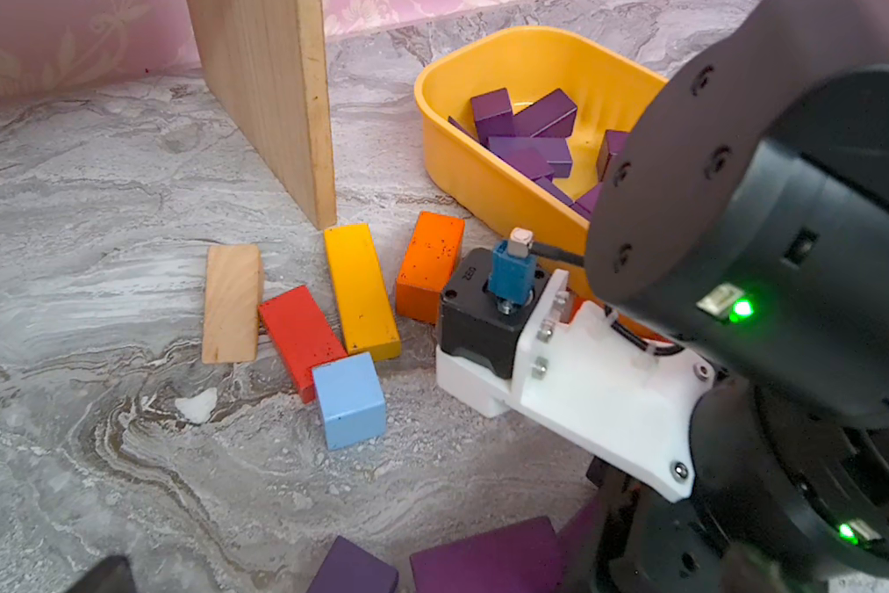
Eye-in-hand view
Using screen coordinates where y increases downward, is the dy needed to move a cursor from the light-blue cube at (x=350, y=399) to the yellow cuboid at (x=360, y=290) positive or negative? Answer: negative
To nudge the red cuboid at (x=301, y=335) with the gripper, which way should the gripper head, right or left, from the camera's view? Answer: left
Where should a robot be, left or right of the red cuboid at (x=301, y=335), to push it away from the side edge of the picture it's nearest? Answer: left
